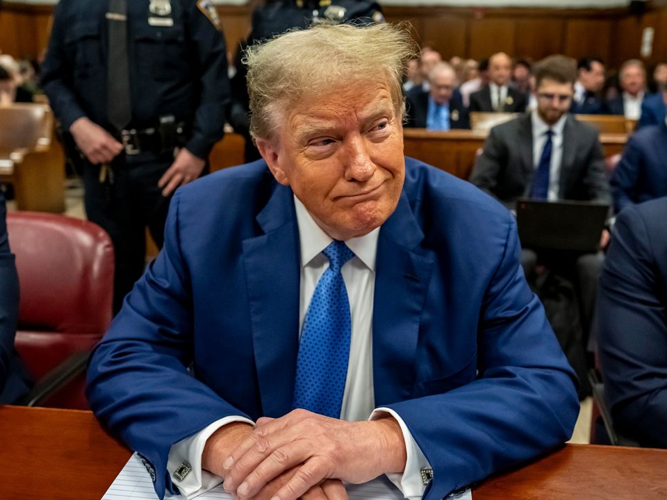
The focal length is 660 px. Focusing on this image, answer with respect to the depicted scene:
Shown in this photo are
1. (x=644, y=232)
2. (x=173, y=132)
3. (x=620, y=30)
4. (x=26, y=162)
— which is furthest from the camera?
(x=620, y=30)

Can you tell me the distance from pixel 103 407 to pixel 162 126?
1.76m

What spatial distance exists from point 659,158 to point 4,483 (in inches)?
150

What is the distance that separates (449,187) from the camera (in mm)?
1305

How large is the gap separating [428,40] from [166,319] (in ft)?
47.8

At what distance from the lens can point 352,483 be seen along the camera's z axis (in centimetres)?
96

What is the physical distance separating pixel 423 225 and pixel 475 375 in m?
0.31

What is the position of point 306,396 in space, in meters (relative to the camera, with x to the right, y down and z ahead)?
(-0.05, 0.27, 1.23)

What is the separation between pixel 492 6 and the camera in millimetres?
14504

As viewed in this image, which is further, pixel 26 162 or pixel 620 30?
pixel 620 30

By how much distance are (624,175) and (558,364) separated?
3091 mm

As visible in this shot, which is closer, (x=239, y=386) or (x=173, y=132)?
(x=239, y=386)

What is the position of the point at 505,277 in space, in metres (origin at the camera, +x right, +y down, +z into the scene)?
(0.32, 0.05, 1.23)

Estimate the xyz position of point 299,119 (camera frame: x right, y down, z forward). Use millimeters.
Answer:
(-56, -218, 1096)

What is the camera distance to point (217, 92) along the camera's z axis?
108 inches

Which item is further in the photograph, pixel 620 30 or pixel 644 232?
pixel 620 30

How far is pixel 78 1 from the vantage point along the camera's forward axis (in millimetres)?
2617

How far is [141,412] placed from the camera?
1.06 metres

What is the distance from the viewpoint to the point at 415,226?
1.25m

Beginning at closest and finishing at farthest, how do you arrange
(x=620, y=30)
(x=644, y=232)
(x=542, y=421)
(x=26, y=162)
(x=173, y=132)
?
1. (x=542, y=421)
2. (x=644, y=232)
3. (x=173, y=132)
4. (x=26, y=162)
5. (x=620, y=30)

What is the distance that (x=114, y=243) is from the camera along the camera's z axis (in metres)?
2.80

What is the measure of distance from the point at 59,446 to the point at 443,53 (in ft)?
49.3

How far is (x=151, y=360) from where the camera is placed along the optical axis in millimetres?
1190
